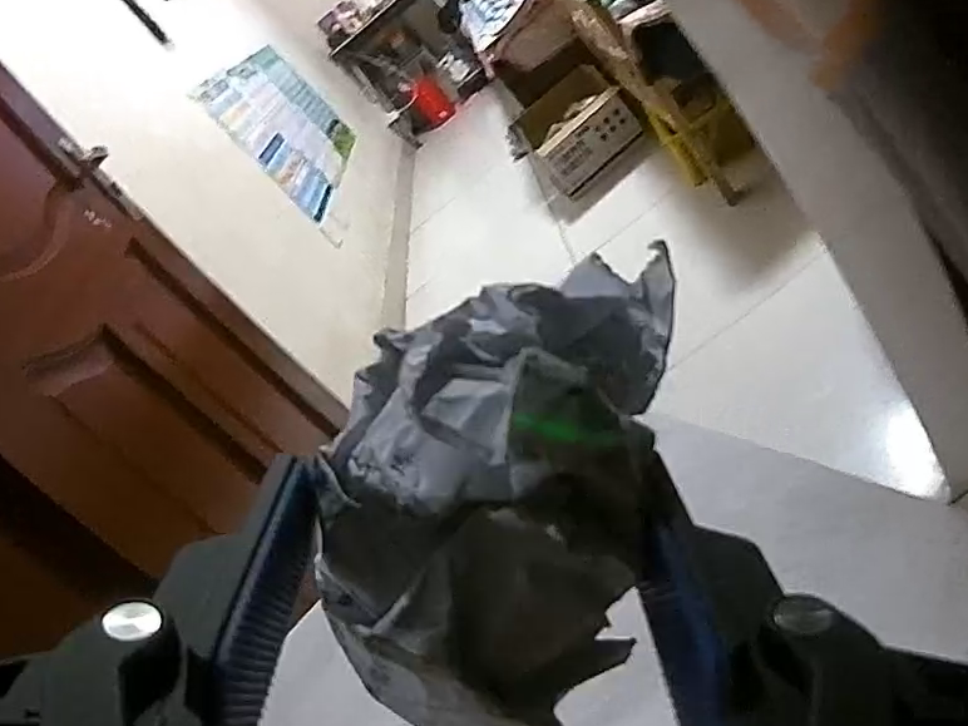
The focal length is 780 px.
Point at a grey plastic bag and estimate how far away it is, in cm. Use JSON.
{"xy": [484, 472], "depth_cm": 9.9}
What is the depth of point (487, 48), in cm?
222.4
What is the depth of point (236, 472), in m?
1.032
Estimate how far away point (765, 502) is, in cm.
41.2
